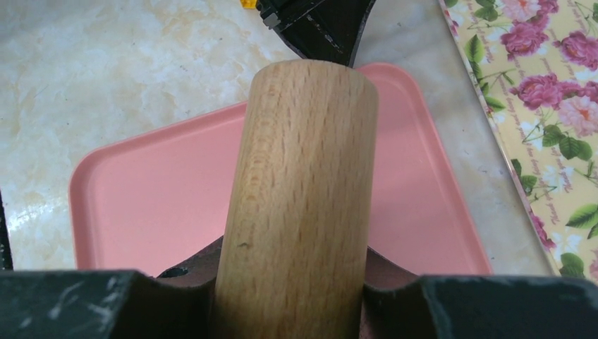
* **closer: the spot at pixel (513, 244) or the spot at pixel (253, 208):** The spot at pixel (253, 208)
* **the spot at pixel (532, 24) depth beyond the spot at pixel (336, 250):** 0.19 m
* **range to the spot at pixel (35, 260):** 0.26 m
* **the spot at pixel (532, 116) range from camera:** 0.24 m
